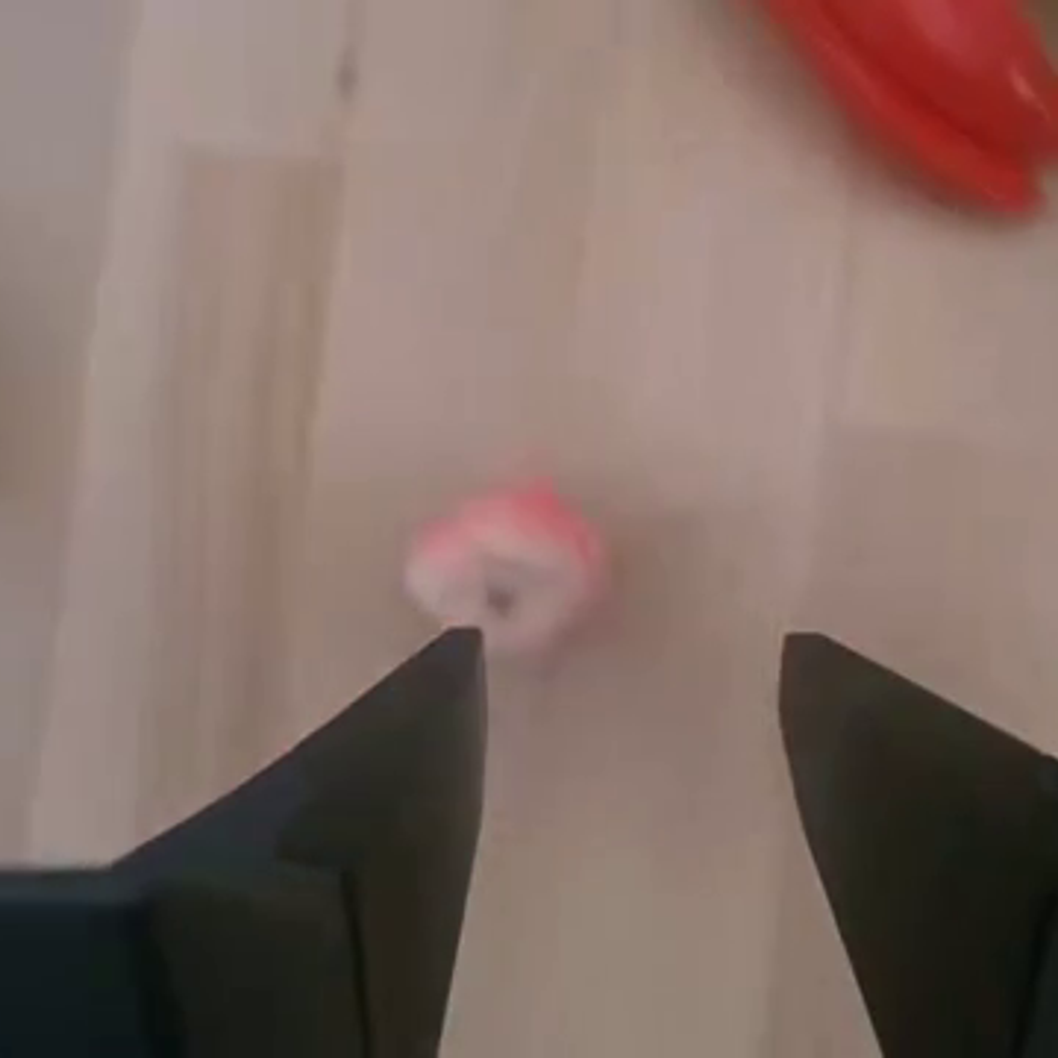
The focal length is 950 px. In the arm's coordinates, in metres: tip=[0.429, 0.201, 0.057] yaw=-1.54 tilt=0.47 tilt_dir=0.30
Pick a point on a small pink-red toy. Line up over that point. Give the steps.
Small pink-red toy: at (504, 574)
Where the gripper would land: (663, 660)
Offset right in the picture ~ -0.026 m
Offset up in the picture ~ 0.014 m
Picture right, in the arm's axes = (cos(yaw), sin(yaw)) = (cos(-1.54), sin(-1.54)) = (0.031, -1.000)
Picture up, in the arm's axes = (-sin(yaw), cos(yaw)) = (1.000, 0.031)
Move = offset right * picture right + offset up * picture up = -0.026 * (0.031, -1.000) + 0.014 * (1.000, 0.031) = (0.013, 0.026) m
Goal = tip + move = (0.429, 0.201) + (0.013, 0.026) = (0.442, 0.227) m
Distance to move = sqrt(0.013**2 + 0.026**2) = 0.029 m
Lined up already (within 0.02 m)? 0.029 >= 0.02, so no
